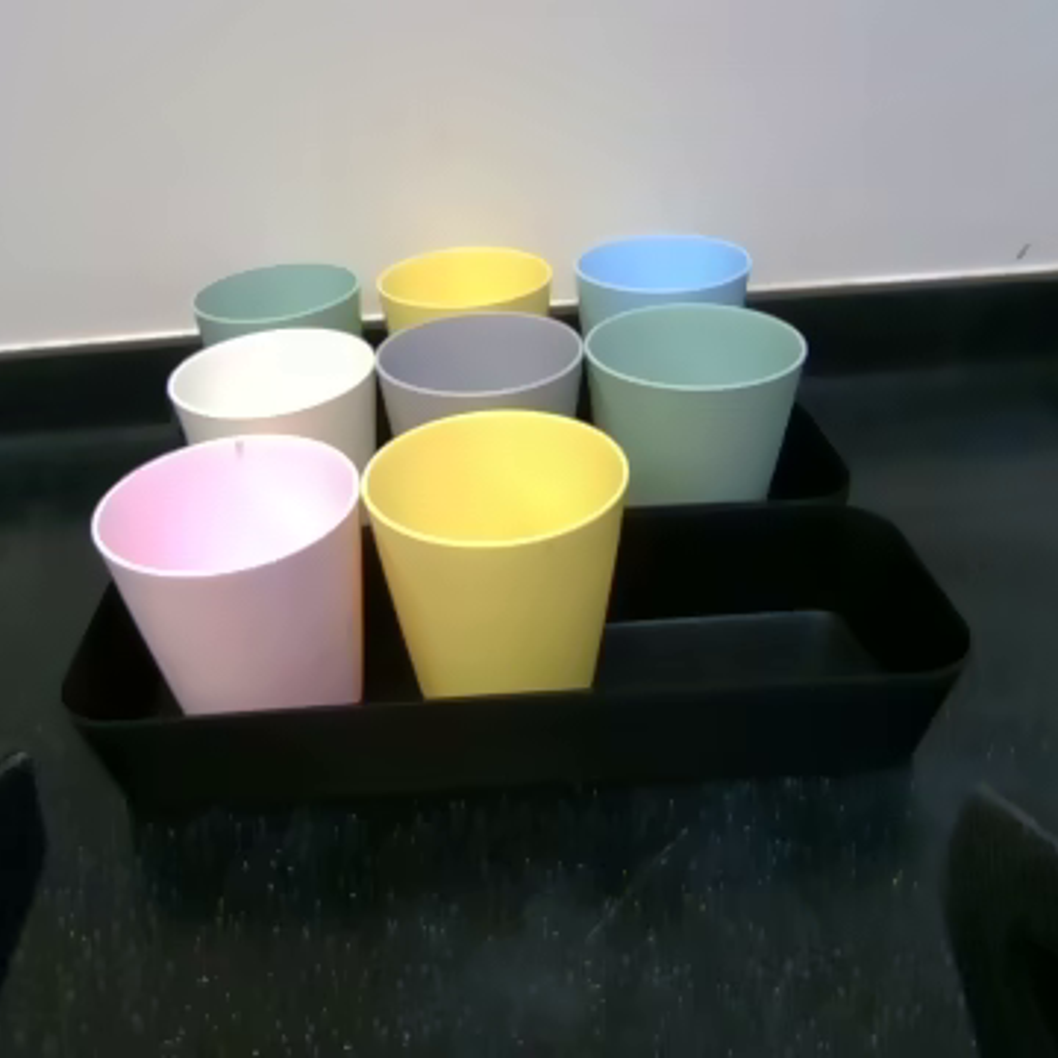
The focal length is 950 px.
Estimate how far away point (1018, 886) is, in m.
0.078
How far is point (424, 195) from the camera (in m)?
0.478
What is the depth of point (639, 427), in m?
0.337
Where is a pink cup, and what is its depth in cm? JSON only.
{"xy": [230, 577], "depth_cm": 25.1}
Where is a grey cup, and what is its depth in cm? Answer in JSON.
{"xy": [480, 368], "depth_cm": 38.6}
